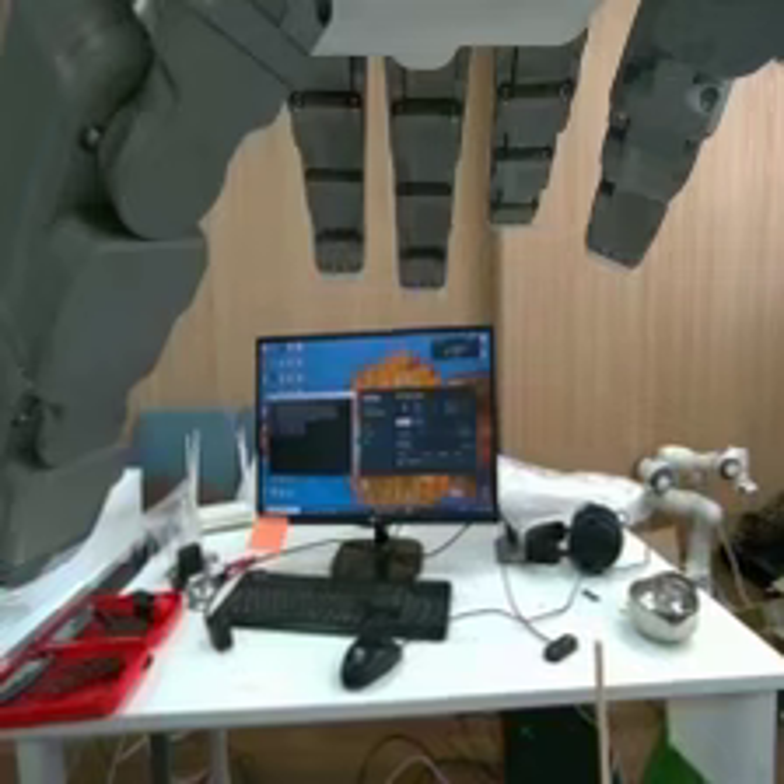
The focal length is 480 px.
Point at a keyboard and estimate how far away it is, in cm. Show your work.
Position in the image: (260, 600)
Edge pixels: (226, 599), (449, 612)
Size in pixels = √((449 − 226)² + (612 − 599)²) = 223 px
Actual size ≈ 44.0 cm
Distance = focal length × actual size / size in pixels = 480 × 44.0 / 223 = 94.7 cm
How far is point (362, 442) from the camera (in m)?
1.083
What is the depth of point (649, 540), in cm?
211.2
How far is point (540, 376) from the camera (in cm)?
260.5
